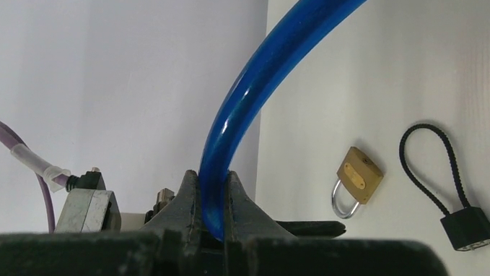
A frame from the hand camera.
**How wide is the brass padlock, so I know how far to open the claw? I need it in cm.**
approximately 5.6cm

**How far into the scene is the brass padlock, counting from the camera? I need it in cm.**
approximately 41.5cm

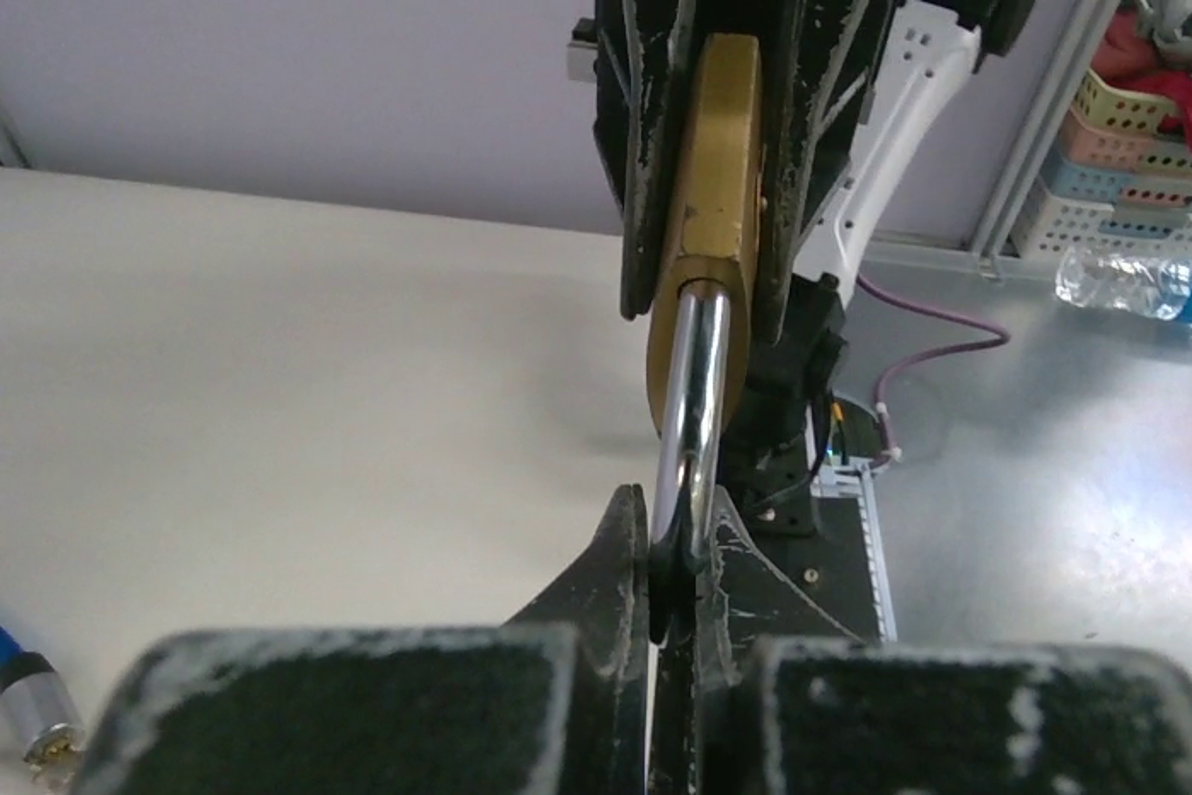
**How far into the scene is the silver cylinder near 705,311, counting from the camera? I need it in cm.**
approximately 10.5cm

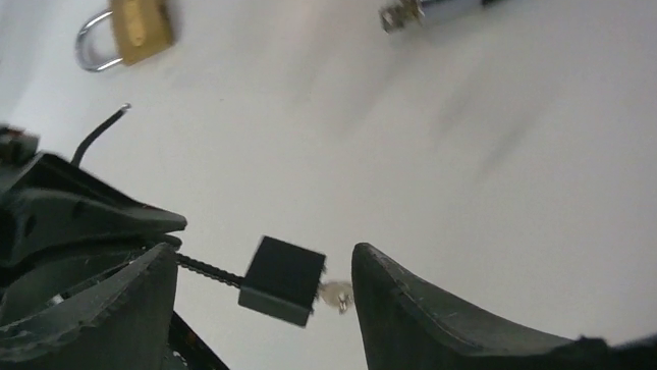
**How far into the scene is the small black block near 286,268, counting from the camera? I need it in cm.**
approximately 18.7cm

